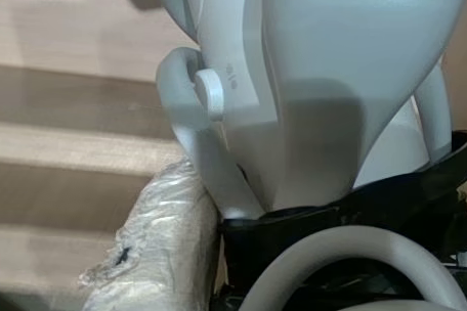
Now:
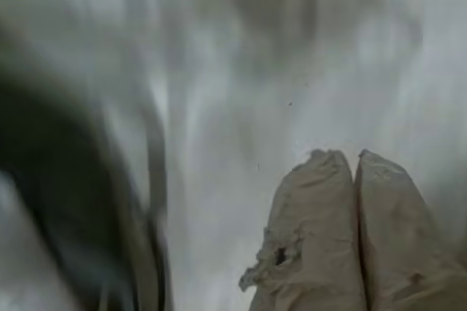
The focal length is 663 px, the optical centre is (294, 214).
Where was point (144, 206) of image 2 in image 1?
out of view
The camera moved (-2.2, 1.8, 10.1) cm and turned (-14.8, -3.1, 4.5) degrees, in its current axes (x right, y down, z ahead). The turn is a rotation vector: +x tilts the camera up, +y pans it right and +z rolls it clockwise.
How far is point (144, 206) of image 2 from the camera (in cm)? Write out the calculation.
Same point in image 1: out of view, so can't triangulate
Depth by eye ~ 71.4 cm
